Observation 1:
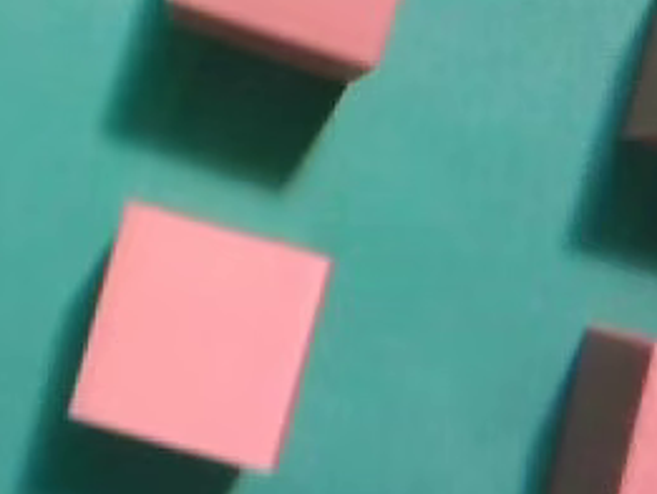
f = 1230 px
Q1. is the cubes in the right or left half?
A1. left

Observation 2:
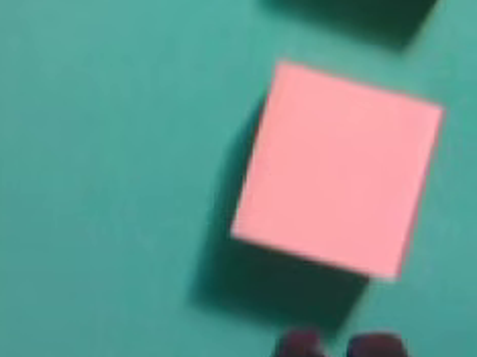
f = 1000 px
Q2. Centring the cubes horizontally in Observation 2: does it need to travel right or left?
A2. left

